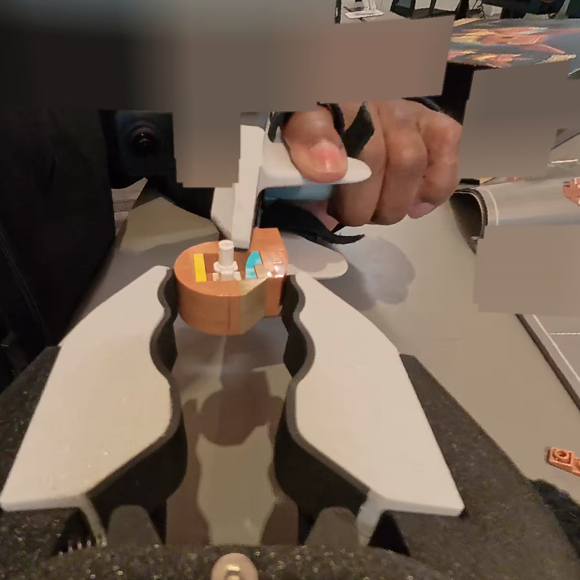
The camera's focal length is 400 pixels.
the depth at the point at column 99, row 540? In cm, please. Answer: Maybe 6.0 cm.
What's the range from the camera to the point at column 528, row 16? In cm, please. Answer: It's about 321.2 cm away.
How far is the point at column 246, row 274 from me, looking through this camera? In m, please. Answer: Depth: 0.124 m.
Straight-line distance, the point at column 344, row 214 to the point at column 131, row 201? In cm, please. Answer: About 29.9 cm.
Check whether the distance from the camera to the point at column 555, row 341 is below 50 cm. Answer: Yes.
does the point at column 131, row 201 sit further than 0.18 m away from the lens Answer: Yes.
